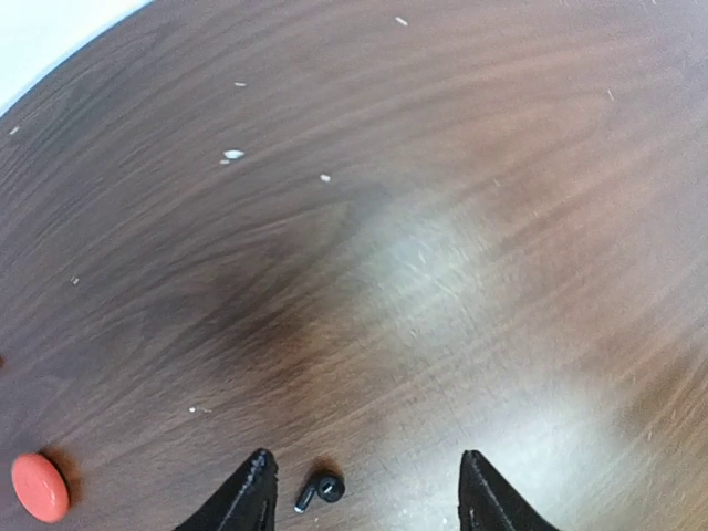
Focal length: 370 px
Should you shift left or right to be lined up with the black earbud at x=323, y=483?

left

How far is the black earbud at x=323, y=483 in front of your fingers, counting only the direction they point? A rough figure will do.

approx. 2 inches

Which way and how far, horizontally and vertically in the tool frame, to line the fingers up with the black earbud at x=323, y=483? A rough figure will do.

left 1 inch; down 3 inches

